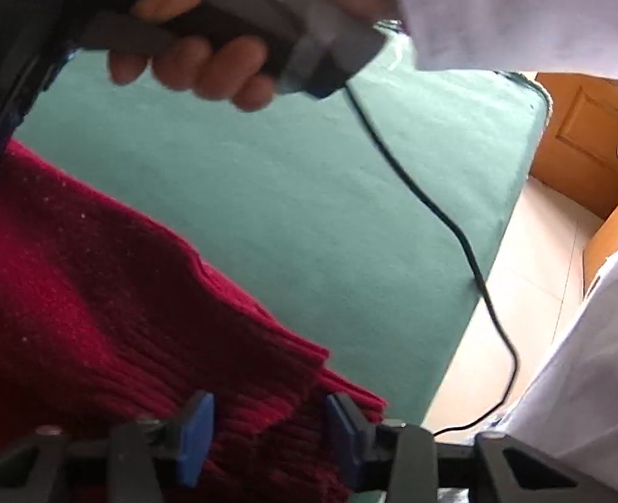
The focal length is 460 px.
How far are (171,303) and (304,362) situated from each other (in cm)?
5.9

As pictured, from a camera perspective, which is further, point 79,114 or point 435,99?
point 435,99

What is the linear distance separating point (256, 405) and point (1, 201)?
17.2cm

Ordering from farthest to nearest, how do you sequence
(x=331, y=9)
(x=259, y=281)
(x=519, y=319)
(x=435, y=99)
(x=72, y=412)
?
(x=519, y=319), (x=435, y=99), (x=259, y=281), (x=331, y=9), (x=72, y=412)

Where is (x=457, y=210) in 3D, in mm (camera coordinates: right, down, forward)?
(87, -25, 257)

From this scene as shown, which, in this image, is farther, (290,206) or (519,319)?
(519,319)

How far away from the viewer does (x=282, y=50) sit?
0.18 meters

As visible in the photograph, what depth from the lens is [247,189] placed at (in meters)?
0.25

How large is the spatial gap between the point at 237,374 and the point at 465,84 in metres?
0.31

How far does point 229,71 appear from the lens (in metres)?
0.18

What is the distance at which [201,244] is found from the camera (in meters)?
0.22

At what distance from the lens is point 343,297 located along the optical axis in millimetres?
212

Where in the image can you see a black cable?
(465, 248)

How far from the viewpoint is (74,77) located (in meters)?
0.32

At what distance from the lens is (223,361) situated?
0.16 m

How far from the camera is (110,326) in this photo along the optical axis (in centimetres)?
16.9

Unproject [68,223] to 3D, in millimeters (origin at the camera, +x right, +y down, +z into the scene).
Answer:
(-113, -15, 194)

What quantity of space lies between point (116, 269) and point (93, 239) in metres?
0.02
